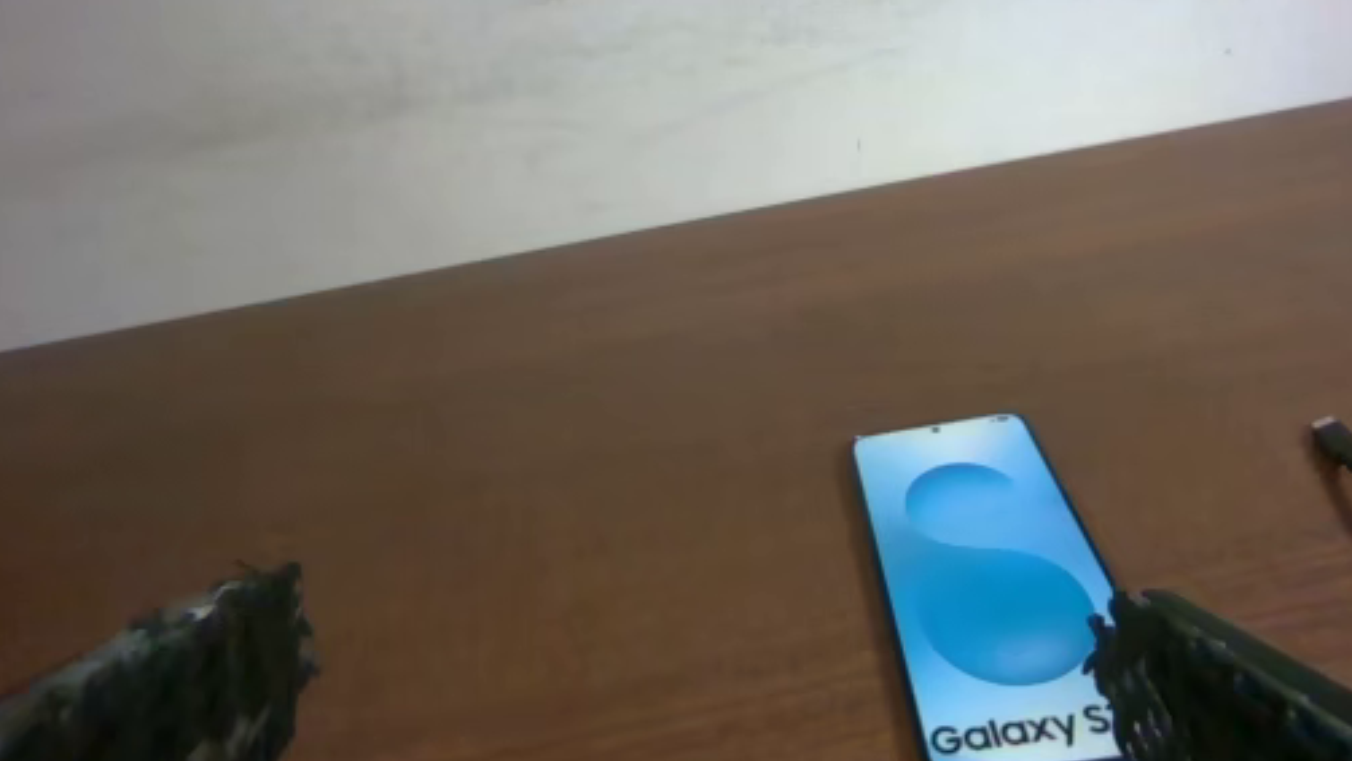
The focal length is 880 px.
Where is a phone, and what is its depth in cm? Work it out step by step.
Position in the image: (995, 576)
Endpoints: (895, 629), (1108, 580)
Size in pixels = √((1108 - 895)² + (629 - 580)²) = 219 px
Physical size ≈ 7.4 cm
Distance from the camera = focal length × physical size / size in pixels = 880 × 7.4 / 219 = 29.7 cm
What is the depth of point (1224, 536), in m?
0.308
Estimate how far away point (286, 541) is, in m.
0.395
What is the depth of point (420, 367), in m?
0.512
